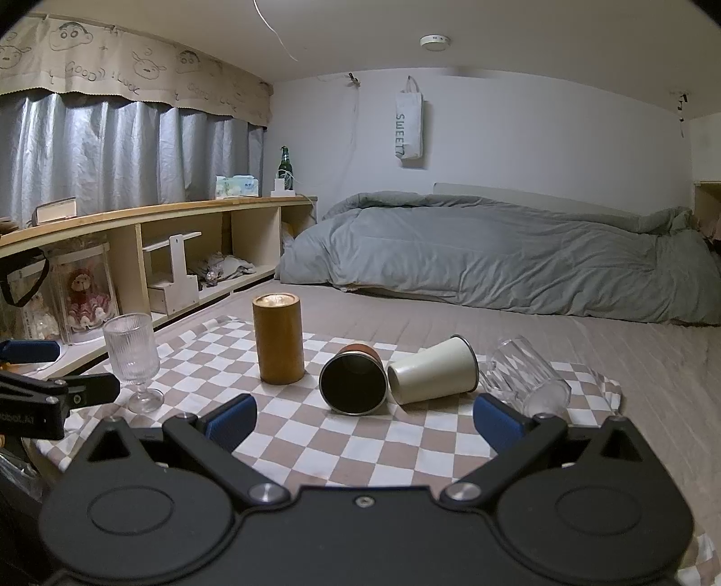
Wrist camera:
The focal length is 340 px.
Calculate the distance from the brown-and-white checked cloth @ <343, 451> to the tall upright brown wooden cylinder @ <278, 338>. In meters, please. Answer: about 0.188 meters
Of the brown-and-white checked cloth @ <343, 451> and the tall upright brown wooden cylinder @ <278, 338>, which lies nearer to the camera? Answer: the brown-and-white checked cloth
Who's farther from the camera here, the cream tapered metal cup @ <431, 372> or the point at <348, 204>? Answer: the point at <348, 204>
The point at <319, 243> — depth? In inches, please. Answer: about 47.8 inches
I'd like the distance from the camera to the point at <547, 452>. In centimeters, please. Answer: about 6.8 centimeters
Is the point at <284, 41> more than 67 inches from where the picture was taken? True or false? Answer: false
